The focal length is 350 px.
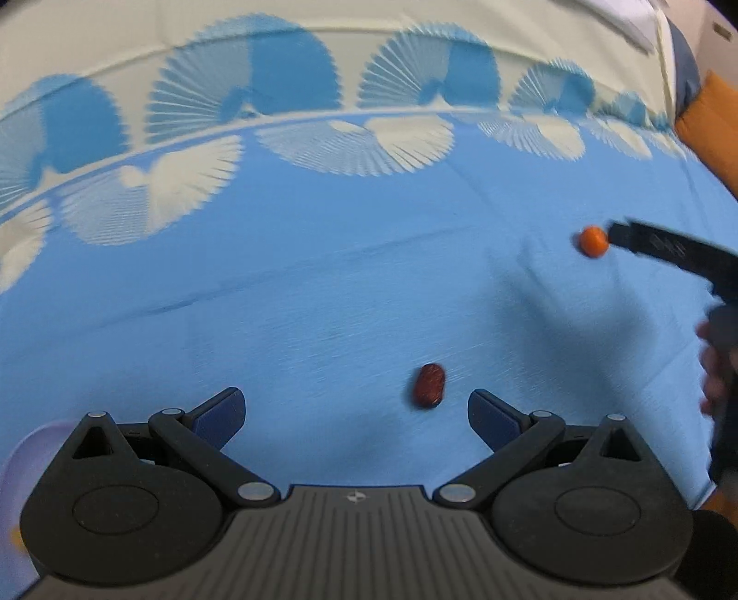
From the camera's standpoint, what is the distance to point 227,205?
34.0cm

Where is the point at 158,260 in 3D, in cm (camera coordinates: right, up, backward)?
(-19.9, 4.7, -29.6)

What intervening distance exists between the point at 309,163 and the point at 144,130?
0.785 ft

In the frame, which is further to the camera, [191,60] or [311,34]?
[311,34]

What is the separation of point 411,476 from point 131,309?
0.891 ft

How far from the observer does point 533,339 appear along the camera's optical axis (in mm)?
256

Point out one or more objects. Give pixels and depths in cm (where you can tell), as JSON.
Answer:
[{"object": "lilac plate", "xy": [32, 443]}, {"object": "small dark-red oval date", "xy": [429, 380], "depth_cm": 22.4}, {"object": "blue fan-print sheet", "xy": [323, 300], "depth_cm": 27.4}]

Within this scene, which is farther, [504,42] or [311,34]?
[504,42]

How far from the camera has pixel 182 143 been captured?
380 mm

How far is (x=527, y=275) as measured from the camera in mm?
295

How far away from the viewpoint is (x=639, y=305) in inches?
11.02

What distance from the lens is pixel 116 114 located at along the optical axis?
311mm

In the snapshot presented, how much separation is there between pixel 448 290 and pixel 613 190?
14.85 inches

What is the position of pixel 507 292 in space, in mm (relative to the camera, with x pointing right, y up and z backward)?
(130, 14, -284)

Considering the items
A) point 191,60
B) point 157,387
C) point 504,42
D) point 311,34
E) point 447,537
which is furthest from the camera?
point 504,42

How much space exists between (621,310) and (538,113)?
18.30 inches

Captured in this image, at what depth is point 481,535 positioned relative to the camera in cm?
4.7

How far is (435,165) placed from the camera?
0.390 m
